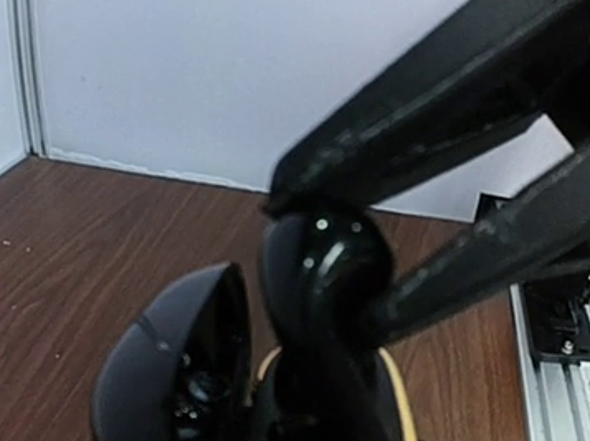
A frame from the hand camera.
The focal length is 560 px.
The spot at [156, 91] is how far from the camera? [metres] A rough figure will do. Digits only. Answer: 0.77
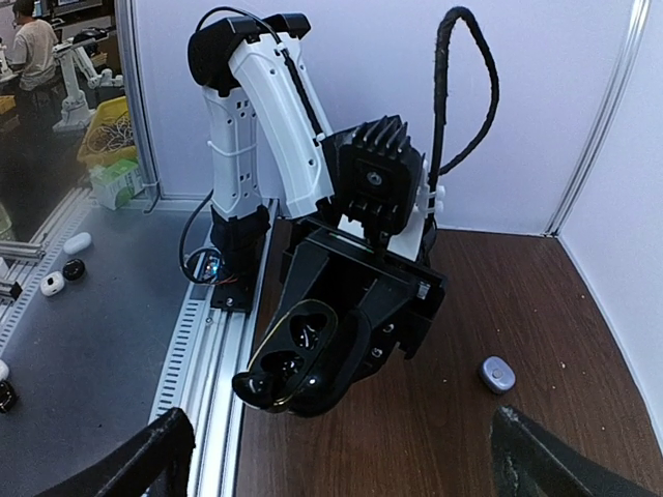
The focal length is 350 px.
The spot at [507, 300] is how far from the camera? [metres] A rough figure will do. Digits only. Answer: 0.61
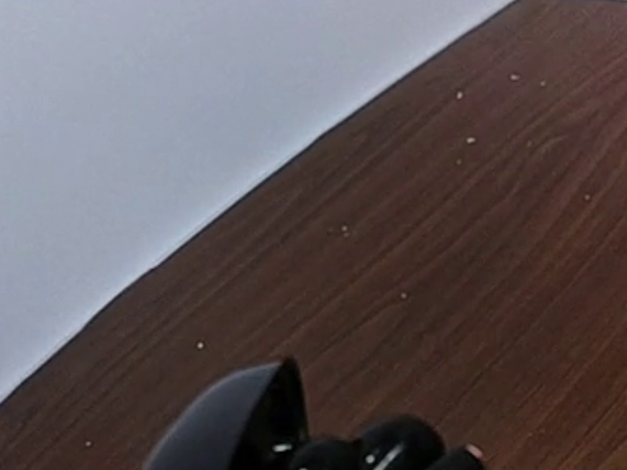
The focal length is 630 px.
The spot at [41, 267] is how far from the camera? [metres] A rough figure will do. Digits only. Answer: 0.52
